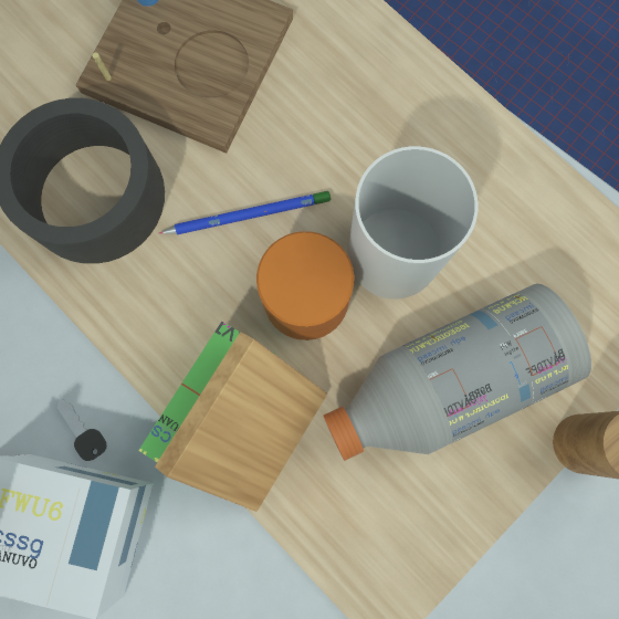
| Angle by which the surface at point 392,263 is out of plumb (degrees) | 0° |
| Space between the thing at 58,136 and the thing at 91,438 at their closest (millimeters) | 93 millimetres |
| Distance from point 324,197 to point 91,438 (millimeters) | 223 millimetres |
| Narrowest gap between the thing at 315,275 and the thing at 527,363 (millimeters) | 34 millimetres |
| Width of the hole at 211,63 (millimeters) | 53 millimetres |
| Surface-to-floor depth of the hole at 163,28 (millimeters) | 6 millimetres |
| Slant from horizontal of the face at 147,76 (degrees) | 0° |
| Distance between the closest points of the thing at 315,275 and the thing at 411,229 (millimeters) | 6 millimetres |
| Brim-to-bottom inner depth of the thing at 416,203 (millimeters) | 92 millimetres |
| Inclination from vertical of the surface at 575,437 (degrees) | 0° |
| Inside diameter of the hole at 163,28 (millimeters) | 10 millimetres |
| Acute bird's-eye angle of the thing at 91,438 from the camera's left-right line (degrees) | 53° |
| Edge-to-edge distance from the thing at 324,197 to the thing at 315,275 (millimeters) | 34 millimetres |
